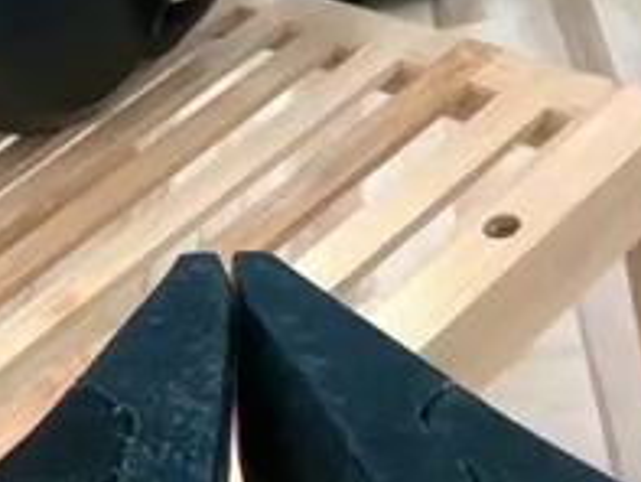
Pixel (148, 141) to pixel (313, 337), how far? Report lengths in centimeters. Round it. Spell it out.
Answer:
twenty-five centimetres
Find the depth of pixel (567, 346). Report lengths in centimeters. Round it. Spell it out.
Answer:
forty-three centimetres
Is pixel (148, 141) or pixel (313, 337) the nearer one?
Answer:
pixel (313, 337)
What's the depth to pixel (567, 438)? Report lengths in centimeters. Round it. Spell it out.
Answer:
forty centimetres
How far off is pixel (470, 193) from whoever took this picture? Report lengths in centimeters. Round it. Spell it out.
Answer:
twenty-seven centimetres
is pixel (297, 144) closer than 20 centimetres to the camera
Answer:
no
